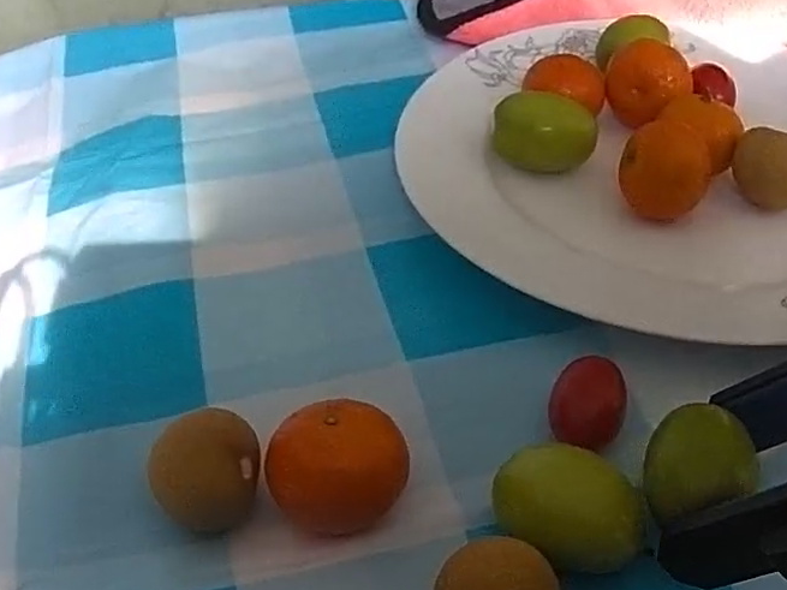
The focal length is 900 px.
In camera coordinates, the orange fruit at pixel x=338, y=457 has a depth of 202 mm.
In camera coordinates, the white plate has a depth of 267 mm.
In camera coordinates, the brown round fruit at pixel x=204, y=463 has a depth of 204 mm.
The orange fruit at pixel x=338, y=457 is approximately 34 mm in width.
